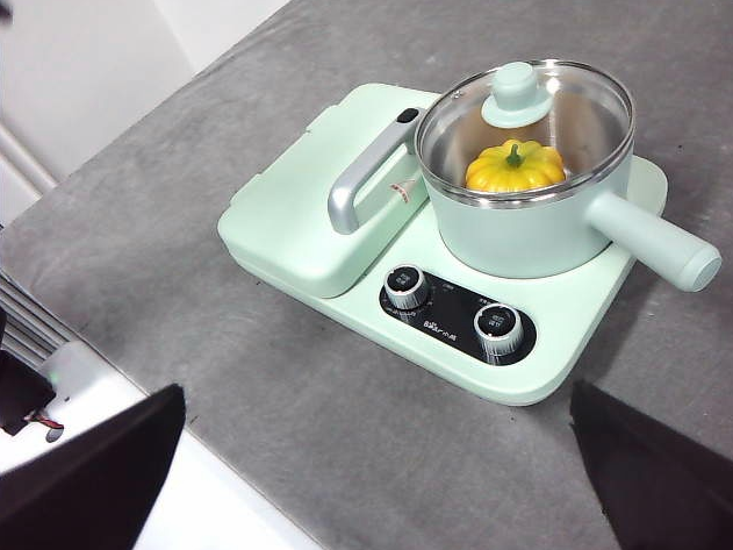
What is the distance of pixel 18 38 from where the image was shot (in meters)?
1.261

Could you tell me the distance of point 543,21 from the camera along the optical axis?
2.400ft

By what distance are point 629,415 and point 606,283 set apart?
1.028ft

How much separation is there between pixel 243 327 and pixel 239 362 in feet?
0.137

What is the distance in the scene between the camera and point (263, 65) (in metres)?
0.905

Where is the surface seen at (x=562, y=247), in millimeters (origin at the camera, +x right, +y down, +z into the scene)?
(142, -20, 378)

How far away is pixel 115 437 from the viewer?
0.096 meters

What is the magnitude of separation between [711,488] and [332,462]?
1.223 feet

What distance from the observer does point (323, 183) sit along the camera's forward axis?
50.2 centimetres

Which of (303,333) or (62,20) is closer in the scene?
(303,333)

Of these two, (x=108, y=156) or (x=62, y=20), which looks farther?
(x=62, y=20)

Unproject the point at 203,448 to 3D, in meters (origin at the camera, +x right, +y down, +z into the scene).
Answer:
(-0.143, 0.152, 0.465)

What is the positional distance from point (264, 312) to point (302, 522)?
216mm

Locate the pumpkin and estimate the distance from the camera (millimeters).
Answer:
(514,166), 419 millimeters

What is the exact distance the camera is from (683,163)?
50.2cm

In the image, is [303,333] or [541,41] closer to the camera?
[303,333]

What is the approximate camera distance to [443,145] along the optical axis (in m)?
0.430

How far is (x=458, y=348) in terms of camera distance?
386 mm
